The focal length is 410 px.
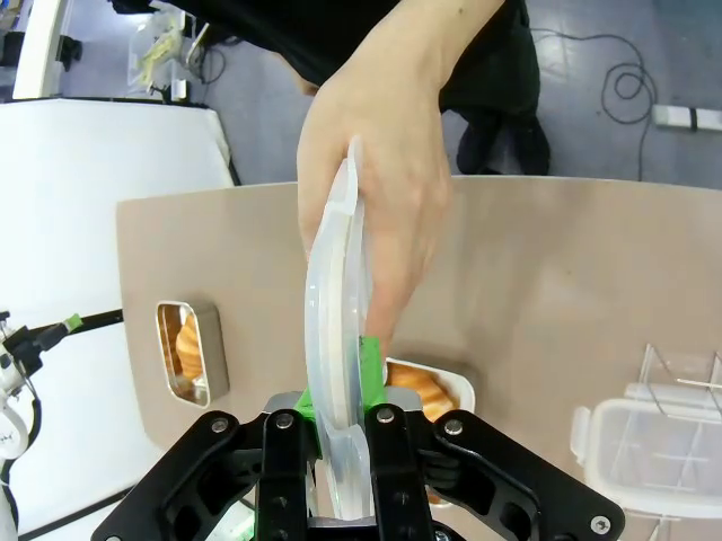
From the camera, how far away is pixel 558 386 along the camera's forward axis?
40.6 centimetres

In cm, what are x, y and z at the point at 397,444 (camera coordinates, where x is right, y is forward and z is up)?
(0.9, 9.5, -4.1)

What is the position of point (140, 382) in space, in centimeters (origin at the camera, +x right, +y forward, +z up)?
(-52.5, 86.0, -24.9)

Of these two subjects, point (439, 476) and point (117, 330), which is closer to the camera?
point (439, 476)

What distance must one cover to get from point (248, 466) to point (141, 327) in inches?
33.07

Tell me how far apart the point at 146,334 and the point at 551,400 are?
78.4cm

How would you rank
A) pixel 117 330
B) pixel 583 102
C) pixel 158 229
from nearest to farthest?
pixel 158 229 < pixel 583 102 < pixel 117 330

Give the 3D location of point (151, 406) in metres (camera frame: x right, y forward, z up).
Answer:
(-0.494, 0.851, -0.303)

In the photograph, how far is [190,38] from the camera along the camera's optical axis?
1.73 m

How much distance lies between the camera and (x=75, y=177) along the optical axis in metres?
1.18

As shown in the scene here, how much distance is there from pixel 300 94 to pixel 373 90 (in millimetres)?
1500

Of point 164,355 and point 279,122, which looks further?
point 279,122

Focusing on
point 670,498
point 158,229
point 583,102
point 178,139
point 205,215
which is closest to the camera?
point 670,498

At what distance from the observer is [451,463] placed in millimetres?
96

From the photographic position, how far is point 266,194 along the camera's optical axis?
0.57 meters

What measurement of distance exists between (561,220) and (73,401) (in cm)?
150.6

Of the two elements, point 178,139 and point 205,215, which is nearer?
point 205,215

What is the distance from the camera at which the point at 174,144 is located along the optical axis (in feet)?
5.10

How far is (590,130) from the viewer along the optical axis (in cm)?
105.6

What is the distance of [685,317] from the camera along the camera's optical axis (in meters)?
0.33

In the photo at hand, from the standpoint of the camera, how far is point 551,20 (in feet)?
3.42

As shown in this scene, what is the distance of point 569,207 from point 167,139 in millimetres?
1627

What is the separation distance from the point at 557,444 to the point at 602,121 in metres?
1.04
